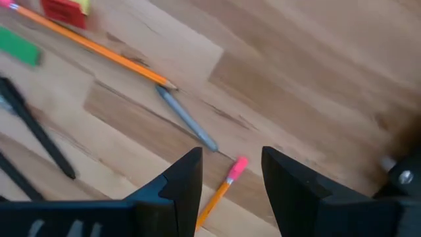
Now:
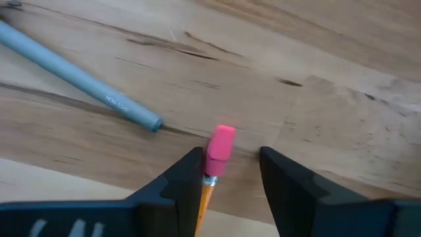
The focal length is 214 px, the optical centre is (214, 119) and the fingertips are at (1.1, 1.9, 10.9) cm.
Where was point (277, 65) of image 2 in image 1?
[274, 138]
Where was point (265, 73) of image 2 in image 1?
[268, 140]
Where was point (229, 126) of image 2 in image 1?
[246, 158]
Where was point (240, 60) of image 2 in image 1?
[258, 131]
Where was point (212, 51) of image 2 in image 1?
[247, 125]
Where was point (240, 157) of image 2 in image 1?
[248, 174]
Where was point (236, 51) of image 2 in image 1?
[256, 127]
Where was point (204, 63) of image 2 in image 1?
[243, 129]
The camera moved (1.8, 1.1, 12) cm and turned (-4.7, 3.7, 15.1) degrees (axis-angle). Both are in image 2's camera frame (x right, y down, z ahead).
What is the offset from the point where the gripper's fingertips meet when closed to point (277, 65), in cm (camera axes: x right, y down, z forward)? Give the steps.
Same point in image 1: (274, 138)
Lens distortion: small
Without the rotation = (274, 138) rotated by (4.7, -3.7, -15.1) degrees = (260, 106)
Disparity in y = 106 − 65 = 41 px
Pixels from centre = 106 − 119 = -13 px
Depth = (focal length × move down − pixels from centre × move ahead) ÷ disparity = (214 × 1.1 − (-13) × 12) ÷ 41 = (235.4 − (-156)) ÷ 41 = 391.4 ÷ 41 = 9.5 cm
Right of the camera = (x − centre x) × depth ÷ focal length = (277 − 214) × 9.5 ÷ 214 = 2.8 cm
Down from the camera = (y − centre y) × depth ÷ focal length = (65 − 119) × 9.5 ÷ 214 = -2.4 cm
Offset = (right, down, depth) − fingertips = (2.8, -2.4, 9.5) − (1.1, 1.9, 10.9) = (1.7, -4.3, -1.4) cm
Would the fingertips close on that exact spot? no
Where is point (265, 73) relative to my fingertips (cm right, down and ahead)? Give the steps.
Same point in image 1: (268, 140)
Lens distortion: small
Without the rotation = (268, 140) rotated by (4.7, -3.7, -15.1) degrees = (255, 110)
Disparity in y = 110 − 73 = 37 px
Pixels from centre = 110 − 119 = -9 px
Depth = (focal length × move down − pixels from centre × move ahead) ÷ disparity = (214 × 1.1 − (-9) × 12) ÷ 37 = (235.4 − (-108)) ÷ 37 = 343.4 ÷ 37 = 9.3 cm
Right of the camera = (x − centre x) × depth ÷ focal length = (265 − 214) × 9.3 ÷ 214 = 2.2 cm
Down from the camera = (y − centre y) × depth ÷ focal length = (73 − 119) × 9.3 ÷ 214 = -2.0 cm
Offset = (right, down, depth) − fingertips = (2.2, -2.0, 9.3) − (1.1, 1.9, 10.9) = (1.1, -3.9, -1.6) cm
Would the fingertips close on that exact spot? no
